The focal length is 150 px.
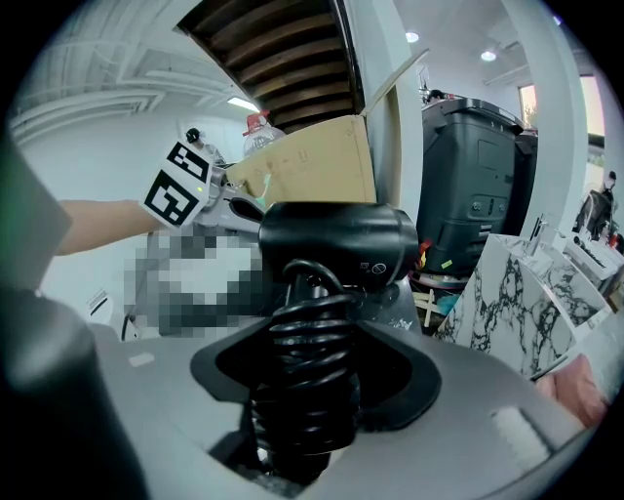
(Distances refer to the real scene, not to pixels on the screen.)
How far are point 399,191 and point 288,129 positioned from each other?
234.3 cm

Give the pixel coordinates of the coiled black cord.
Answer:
[304,341]

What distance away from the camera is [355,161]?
360 millimetres

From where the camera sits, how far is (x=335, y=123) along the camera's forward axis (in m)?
0.306

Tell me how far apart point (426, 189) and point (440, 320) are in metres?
0.705

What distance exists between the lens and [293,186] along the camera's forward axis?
0.458 meters

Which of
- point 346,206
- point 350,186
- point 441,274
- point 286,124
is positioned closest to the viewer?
point 346,206

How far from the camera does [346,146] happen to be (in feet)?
1.117

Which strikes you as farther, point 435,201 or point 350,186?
point 435,201

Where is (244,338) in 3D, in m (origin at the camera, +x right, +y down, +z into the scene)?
(-0.039, 0.051, 0.071)

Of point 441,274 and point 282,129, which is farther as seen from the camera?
point 282,129

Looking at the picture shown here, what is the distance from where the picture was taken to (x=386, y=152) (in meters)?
0.713

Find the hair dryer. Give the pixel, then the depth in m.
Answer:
(336, 238), 0.103 m

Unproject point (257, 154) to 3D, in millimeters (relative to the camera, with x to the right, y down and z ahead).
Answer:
(-184, -306, 421)

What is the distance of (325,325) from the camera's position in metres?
0.087

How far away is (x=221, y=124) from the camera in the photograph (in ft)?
7.247

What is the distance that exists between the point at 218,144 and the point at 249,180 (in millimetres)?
3104

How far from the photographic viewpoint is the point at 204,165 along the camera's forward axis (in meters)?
0.138

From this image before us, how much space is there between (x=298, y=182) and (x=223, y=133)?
3408mm
